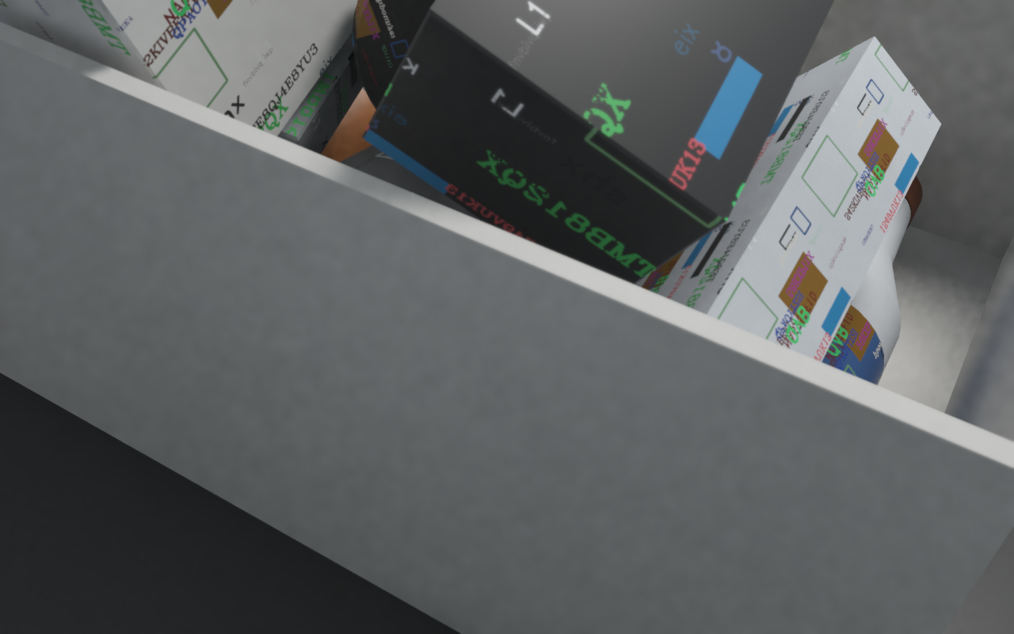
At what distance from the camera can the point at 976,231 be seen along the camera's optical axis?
498mm

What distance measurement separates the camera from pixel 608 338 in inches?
9.09

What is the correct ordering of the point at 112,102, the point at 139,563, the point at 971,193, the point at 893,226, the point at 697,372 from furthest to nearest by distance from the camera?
1. the point at 971,193
2. the point at 893,226
3. the point at 139,563
4. the point at 112,102
5. the point at 697,372

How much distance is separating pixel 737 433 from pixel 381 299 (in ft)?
0.304

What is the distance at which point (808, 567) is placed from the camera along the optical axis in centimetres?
24.3

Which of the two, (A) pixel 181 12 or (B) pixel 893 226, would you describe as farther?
(B) pixel 893 226

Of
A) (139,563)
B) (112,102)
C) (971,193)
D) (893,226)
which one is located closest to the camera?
(112,102)

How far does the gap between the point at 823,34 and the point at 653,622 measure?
299 millimetres

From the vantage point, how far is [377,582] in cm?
36.2

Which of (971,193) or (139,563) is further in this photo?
(971,193)

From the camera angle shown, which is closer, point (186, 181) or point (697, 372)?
point (697, 372)

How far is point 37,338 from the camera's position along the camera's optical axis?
1.264ft

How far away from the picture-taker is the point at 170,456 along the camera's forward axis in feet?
1.271

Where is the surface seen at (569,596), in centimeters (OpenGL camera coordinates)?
(1.8, -7.9, -30.4)

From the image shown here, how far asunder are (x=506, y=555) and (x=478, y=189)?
0.347ft

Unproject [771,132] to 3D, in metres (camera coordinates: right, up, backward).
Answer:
(0.089, 0.062, -0.362)

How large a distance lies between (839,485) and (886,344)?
188 mm

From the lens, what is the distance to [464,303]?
0.817ft

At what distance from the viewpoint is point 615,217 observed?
263mm

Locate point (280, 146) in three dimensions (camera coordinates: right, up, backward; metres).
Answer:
(-0.054, 0.041, -0.255)

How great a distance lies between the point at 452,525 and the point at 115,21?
164 mm

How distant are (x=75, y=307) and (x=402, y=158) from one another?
13.9 cm

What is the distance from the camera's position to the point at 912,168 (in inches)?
13.98
